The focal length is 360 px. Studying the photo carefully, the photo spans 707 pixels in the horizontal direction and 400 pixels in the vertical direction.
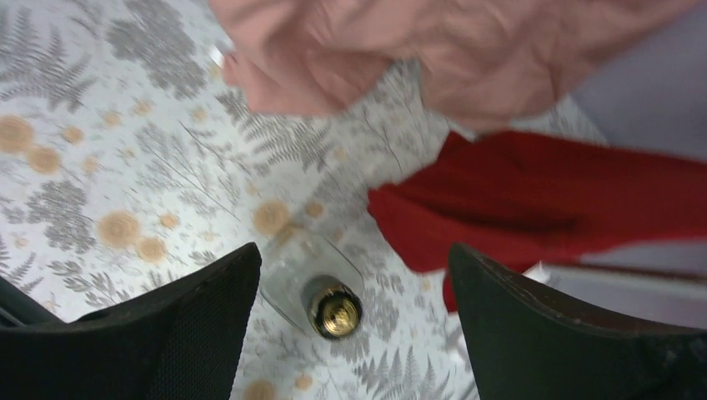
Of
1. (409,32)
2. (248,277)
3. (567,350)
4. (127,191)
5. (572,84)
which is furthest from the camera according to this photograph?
(572,84)

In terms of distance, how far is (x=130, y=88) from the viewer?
418mm

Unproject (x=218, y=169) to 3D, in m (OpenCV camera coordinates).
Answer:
(-0.170, -0.043, 0.442)

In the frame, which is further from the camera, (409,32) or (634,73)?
(634,73)

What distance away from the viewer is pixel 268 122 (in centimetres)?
45.9

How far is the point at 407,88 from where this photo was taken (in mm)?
512

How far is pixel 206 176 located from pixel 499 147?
14.33 inches

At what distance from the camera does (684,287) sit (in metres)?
0.332

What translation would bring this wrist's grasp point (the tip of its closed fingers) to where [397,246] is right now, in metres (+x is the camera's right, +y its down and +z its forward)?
(0.035, 0.017, 0.158)

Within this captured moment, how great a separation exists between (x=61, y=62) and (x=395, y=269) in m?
0.470

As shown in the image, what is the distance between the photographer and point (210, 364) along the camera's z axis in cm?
9.8

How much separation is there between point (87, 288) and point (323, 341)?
28.1cm

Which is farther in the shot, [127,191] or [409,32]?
[127,191]

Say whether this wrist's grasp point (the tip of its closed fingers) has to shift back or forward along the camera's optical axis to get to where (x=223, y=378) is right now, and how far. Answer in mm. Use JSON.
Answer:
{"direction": "back", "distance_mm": 42}

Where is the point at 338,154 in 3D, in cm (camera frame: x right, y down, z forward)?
(-2.5, -6.6, 48.3)

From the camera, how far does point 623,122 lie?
56.6 cm

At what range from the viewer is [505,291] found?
0.304 feet

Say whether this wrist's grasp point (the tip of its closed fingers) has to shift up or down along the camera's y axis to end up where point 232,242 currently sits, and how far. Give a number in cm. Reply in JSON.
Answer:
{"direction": "down", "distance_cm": 2.9}

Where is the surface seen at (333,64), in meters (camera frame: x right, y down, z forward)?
(-0.027, -0.165, 0.424)

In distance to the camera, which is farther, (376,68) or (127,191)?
(376,68)

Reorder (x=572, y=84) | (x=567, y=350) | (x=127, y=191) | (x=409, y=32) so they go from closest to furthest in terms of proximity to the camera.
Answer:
(x=567, y=350) < (x=409, y=32) < (x=127, y=191) < (x=572, y=84)

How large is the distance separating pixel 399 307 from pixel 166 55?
43.8cm

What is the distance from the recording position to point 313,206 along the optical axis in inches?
18.59

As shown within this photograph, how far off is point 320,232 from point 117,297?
24.7 centimetres

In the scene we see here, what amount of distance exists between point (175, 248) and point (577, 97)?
2.105 ft

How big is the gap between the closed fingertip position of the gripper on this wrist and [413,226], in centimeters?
12.0

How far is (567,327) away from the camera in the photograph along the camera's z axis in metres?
0.066
